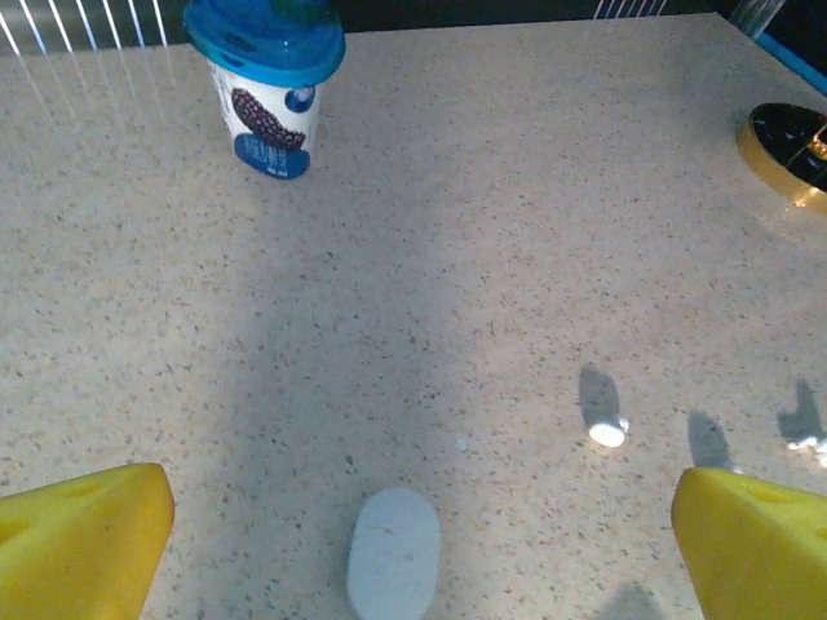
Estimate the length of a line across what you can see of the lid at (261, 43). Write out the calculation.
Real size: about 8.9 cm
Endpoints: (194, 43), (344, 43)
Apparent size = 344 - 194 = 150 px
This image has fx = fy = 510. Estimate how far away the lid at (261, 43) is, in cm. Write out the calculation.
Distance = focal length * real size / apparent size = 510 * 8.9 / 150 = 30.3 cm
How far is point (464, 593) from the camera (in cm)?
24.4
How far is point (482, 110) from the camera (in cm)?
47.2
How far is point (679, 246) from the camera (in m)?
0.414
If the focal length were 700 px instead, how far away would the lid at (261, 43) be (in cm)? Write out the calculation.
Distance = focal length * real size / apparent size = 700 * 8.9 / 150 = 41.5 cm
